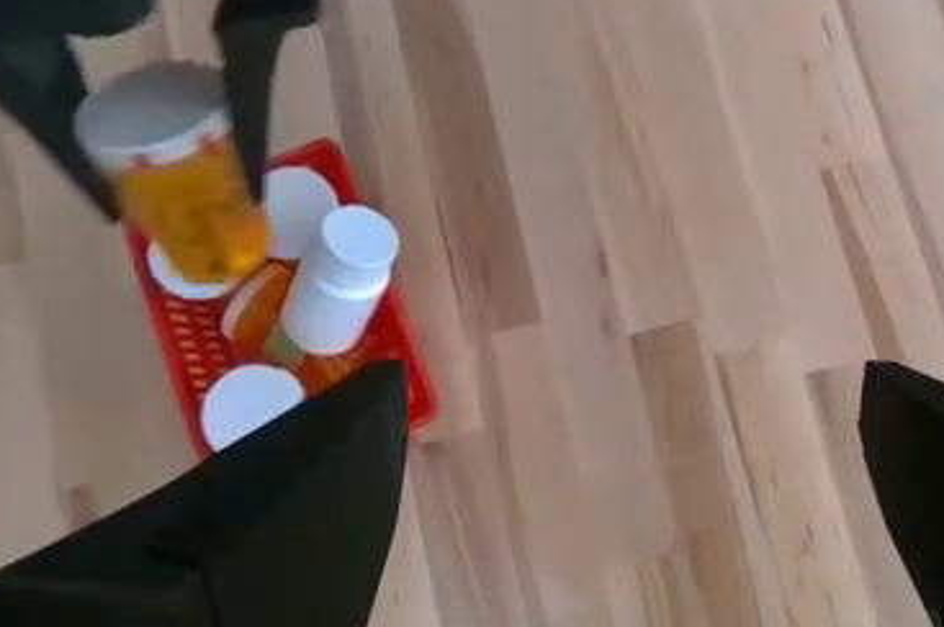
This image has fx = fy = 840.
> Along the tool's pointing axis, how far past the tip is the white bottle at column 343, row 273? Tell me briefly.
About 0.249m, forward only.
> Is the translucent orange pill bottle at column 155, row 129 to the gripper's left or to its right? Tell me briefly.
Looks like left.
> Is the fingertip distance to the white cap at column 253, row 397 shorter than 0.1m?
No.
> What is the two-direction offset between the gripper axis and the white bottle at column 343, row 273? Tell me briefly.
Move 0.110m left and 0.086m down.
